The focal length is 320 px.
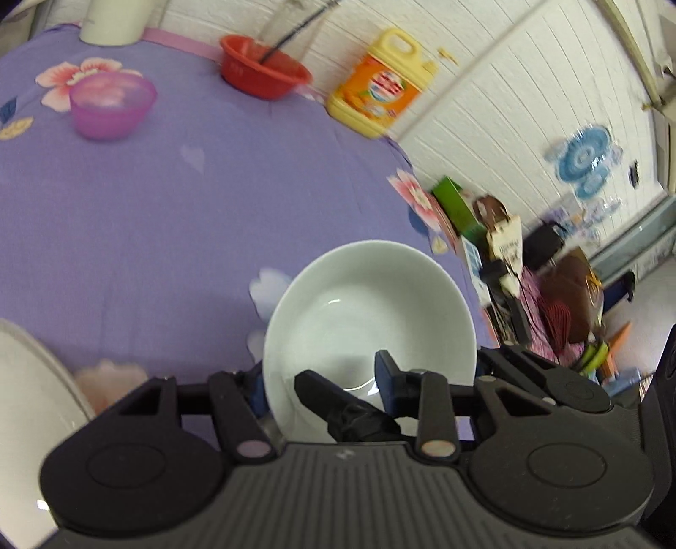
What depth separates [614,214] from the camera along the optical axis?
133.1 cm

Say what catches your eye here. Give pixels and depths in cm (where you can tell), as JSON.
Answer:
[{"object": "white bowl", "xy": [367, 312], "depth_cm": 17.3}, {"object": "detergent bottle", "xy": [380, 85], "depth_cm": 52.9}, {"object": "clutter", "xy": [527, 275]}]

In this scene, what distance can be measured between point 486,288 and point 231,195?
636 millimetres

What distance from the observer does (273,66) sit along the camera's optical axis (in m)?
0.433

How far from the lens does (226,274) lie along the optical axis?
24.3 cm

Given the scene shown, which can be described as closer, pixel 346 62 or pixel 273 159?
pixel 273 159

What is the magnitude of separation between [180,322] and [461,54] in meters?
0.789

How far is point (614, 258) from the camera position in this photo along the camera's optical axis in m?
1.768

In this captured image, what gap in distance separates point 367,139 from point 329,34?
0.829 ft

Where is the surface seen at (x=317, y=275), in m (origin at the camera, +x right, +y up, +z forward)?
(-0.013, 0.002, 0.133)

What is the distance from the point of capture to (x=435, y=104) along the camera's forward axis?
0.696 metres

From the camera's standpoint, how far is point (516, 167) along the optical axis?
3.058 ft

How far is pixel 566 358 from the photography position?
3.363ft

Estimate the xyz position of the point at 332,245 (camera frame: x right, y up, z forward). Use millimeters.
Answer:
(-18, 38, 349)

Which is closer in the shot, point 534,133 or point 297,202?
point 297,202

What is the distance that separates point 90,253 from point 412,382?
0.228 meters

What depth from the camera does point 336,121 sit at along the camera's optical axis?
583mm
